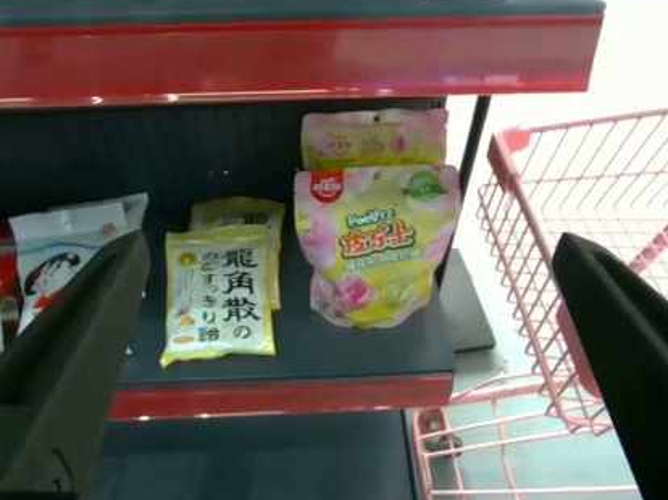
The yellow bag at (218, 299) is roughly 12.1 centimeters across.
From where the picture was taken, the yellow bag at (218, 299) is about 63.7 centimeters away.
